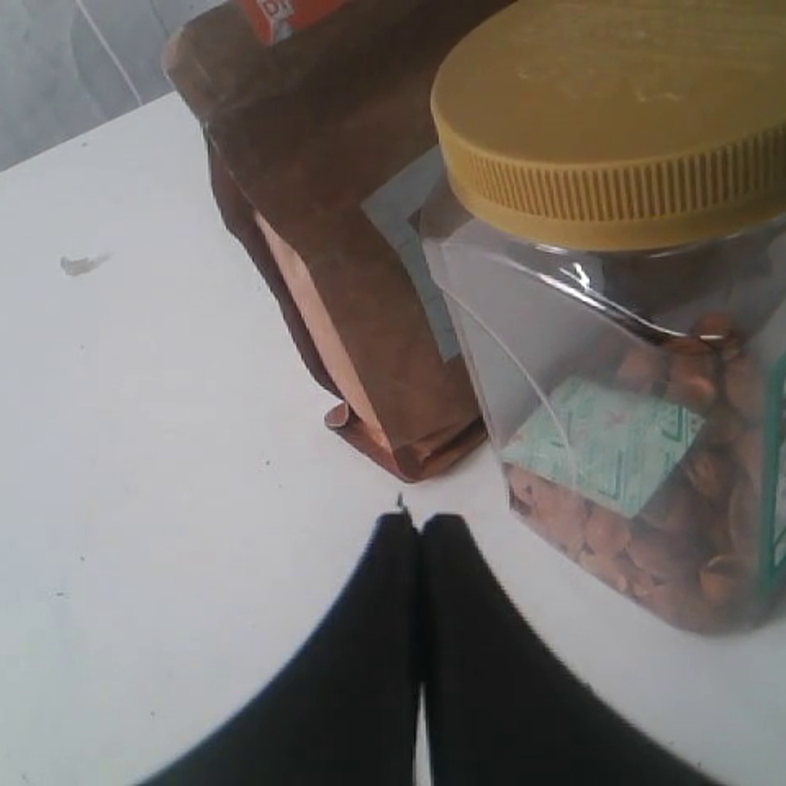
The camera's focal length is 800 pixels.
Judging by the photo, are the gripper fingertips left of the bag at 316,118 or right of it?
Right.

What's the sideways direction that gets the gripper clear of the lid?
Left.

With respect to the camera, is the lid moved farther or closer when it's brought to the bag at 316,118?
Farther.

